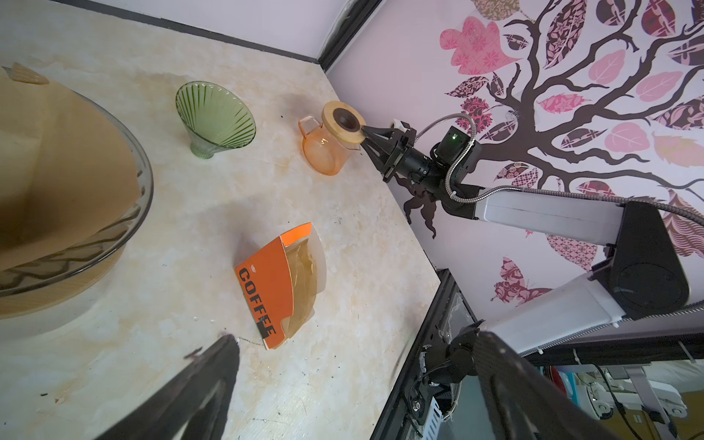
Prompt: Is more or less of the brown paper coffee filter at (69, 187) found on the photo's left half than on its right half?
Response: More

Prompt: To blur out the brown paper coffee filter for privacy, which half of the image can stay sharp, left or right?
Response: Right

